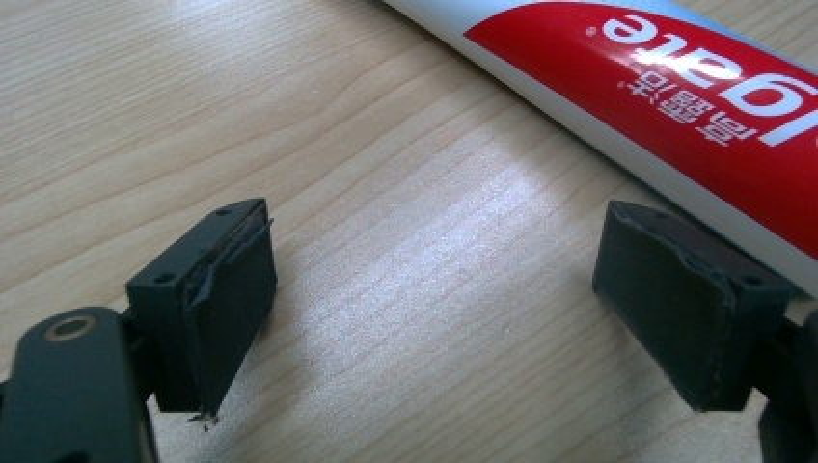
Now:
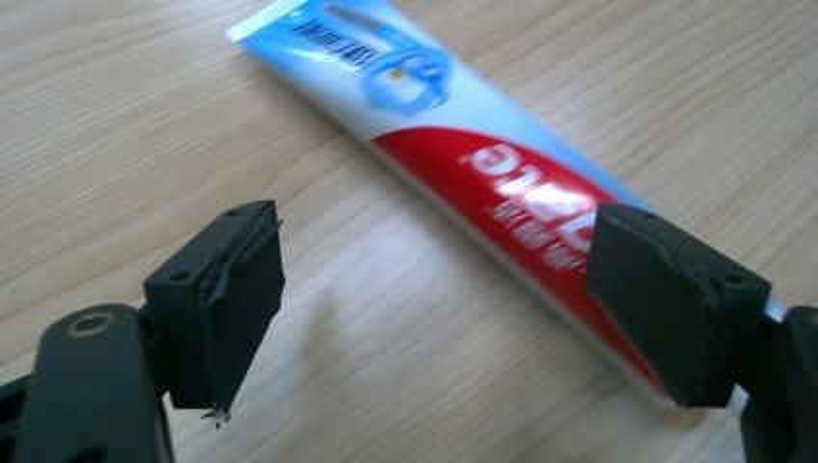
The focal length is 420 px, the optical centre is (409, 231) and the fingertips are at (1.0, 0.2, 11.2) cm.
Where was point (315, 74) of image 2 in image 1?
out of view
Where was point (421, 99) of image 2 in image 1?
out of view
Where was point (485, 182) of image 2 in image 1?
[620, 52]
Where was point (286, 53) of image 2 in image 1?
out of view
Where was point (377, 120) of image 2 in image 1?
[471, 7]
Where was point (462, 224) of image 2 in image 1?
[576, 122]
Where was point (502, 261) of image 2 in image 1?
[626, 159]
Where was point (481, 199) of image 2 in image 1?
[617, 73]
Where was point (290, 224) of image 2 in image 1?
[358, 138]
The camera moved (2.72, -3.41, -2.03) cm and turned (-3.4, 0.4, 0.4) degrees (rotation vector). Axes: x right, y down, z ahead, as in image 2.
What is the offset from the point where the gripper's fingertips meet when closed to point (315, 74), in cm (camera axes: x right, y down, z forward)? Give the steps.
Match in image 1: out of view, so can't triangulate
Depth by eye ≈ 13.9 cm
Right of the camera = (x − centre x) × depth / focal length = (315 − 409) × 13.9 / 420 = -3.1 cm
Down from the camera = (y − centre y) × depth / focal length = (74 − 231) × 13.9 / 420 = -5.2 cm
Offset = (right, down, depth) − fingertips = (-3.1, -5.2, 13.9) − (1.0, 0.2, 11.2) = (-4.1, -5.4, 2.7) cm
Between the fingers? no
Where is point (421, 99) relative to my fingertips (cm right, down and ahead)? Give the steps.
Match in image 1: out of view, so can't triangulate
Depth by eye ≈ 12.6 cm
Right of the camera = (x − centre x) × depth / focal length = (421 − 409) × 12.6 / 420 = 0.4 cm
Down from the camera = (y − centre y) × depth / focal length = (99 − 231) × 12.6 / 420 = -4.0 cm
Offset = (right, down, depth) − fingertips = (0.4, -4.0, 12.6) − (1.0, 0.2, 11.2) = (-0.6, -4.2, 1.4) cm
Between the fingers? no
